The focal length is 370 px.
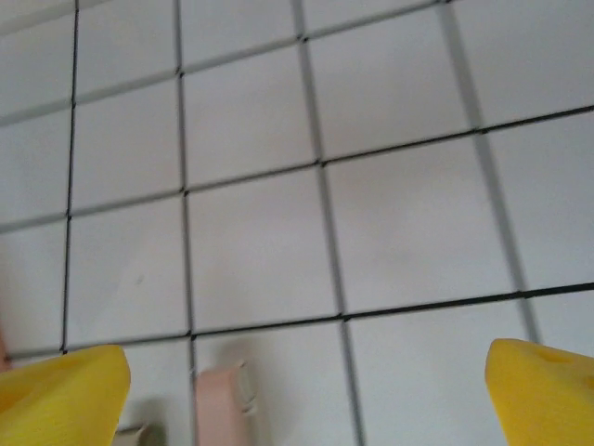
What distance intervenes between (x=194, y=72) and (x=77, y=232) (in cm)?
15.3

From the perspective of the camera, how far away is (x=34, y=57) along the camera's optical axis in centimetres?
32.9

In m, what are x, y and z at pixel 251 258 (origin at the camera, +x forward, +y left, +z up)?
(0.241, 0.029, -0.021)

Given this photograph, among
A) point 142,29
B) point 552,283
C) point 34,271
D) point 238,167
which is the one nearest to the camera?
point 552,283

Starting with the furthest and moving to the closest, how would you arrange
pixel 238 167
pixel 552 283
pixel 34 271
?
pixel 34 271
pixel 238 167
pixel 552 283

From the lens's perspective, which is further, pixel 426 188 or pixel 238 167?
pixel 238 167

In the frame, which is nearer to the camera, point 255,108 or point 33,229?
point 255,108

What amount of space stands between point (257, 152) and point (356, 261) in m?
0.102

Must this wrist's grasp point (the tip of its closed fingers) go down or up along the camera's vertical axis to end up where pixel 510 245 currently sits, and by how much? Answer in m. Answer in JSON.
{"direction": "up", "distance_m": 0.024}

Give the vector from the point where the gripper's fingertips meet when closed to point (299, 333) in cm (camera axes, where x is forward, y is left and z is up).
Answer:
(13.0, 0.0, -3.0)

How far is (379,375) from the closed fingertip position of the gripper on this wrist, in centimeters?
13.3

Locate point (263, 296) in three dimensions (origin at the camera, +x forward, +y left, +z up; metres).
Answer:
(0.233, 0.021, -0.044)

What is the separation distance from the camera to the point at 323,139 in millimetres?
248

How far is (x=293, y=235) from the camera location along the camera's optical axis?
23.8 centimetres

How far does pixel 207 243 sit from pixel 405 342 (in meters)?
0.141

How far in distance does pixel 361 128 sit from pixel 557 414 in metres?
0.202

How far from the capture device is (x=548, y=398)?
7.1cm

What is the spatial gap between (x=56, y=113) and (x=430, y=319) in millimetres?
333

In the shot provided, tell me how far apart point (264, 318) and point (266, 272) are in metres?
0.029

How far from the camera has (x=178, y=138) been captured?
275 millimetres

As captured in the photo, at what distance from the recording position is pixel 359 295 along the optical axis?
0.220m

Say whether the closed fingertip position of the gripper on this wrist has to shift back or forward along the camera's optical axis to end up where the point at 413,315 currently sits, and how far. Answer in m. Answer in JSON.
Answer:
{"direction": "forward", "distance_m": 0.118}

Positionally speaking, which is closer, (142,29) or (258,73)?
(258,73)

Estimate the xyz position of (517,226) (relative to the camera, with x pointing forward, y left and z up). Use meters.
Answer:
(0.209, -0.127, 0.000)

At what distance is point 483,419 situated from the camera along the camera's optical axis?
0.192m

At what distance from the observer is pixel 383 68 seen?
249mm

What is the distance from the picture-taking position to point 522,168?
8.45 inches
